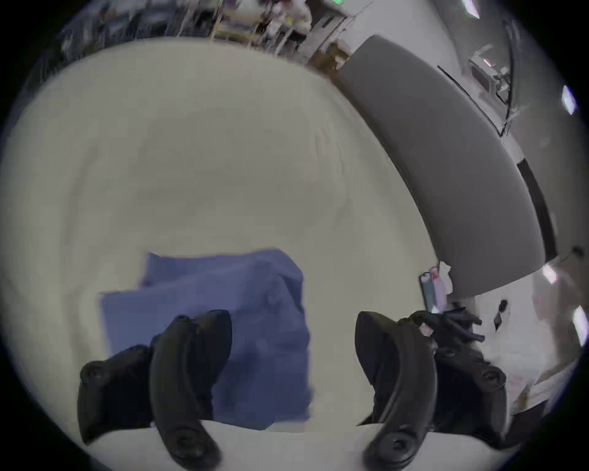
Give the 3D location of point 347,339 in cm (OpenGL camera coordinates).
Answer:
(8.3, -16.3, -23.8)

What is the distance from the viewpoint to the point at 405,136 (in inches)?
23.53

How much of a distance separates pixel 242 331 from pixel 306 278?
0.376 ft

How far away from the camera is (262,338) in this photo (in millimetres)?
185

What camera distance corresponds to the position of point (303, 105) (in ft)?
1.534

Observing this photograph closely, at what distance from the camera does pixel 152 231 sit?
0.546 feet

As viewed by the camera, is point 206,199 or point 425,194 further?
point 425,194

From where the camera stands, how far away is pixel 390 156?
2.241 ft

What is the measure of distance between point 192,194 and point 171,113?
206 millimetres

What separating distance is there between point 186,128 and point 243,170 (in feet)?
0.459

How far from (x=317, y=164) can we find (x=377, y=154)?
16.21 inches

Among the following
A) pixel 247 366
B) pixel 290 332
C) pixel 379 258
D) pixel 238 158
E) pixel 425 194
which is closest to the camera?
pixel 247 366

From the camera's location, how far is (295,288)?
23.2cm

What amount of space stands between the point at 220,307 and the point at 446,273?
0.801m

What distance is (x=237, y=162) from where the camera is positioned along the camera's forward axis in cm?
26.2

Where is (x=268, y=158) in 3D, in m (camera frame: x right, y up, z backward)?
(-0.047, 0.143, -0.298)

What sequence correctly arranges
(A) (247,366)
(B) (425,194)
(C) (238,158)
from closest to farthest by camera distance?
1. (A) (247,366)
2. (C) (238,158)
3. (B) (425,194)

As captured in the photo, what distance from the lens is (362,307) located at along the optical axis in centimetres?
27.6

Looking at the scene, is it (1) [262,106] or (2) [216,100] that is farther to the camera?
(1) [262,106]

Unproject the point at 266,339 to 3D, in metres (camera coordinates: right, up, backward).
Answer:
(-0.034, -0.125, -0.187)

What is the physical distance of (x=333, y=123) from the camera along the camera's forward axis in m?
0.513

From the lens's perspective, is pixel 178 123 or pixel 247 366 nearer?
pixel 247 366

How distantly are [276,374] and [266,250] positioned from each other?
0.165m
